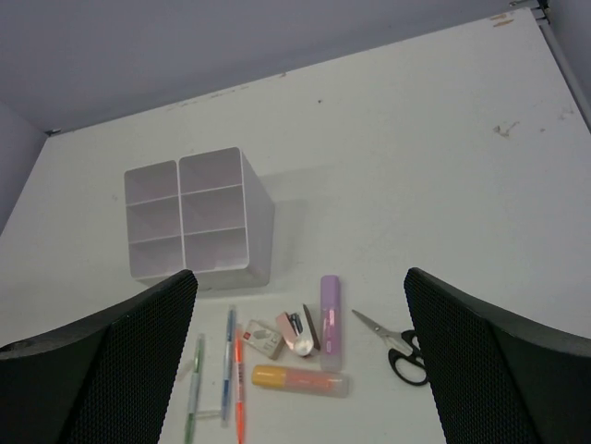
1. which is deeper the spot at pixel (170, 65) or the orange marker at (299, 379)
the spot at pixel (170, 65)
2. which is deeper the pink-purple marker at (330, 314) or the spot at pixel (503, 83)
the spot at pixel (503, 83)
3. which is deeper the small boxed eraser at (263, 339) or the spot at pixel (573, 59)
the spot at pixel (573, 59)
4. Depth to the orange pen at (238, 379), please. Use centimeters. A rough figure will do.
45 centimeters
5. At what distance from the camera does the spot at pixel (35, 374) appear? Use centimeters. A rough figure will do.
6 centimeters
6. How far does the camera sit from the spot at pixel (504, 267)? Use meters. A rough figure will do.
0.42 meters
